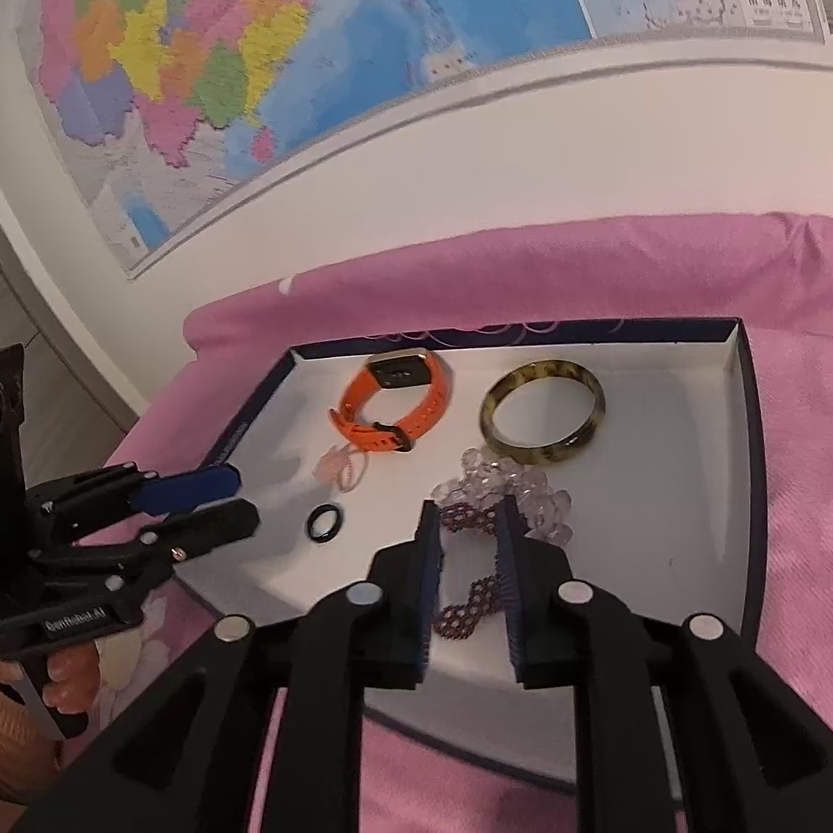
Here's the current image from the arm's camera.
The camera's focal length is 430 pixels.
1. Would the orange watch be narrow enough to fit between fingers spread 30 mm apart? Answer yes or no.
no
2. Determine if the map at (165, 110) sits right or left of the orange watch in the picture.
left
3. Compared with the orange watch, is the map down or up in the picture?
up
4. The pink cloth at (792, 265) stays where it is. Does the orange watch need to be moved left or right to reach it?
right
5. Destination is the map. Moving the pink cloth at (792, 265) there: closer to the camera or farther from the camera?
farther
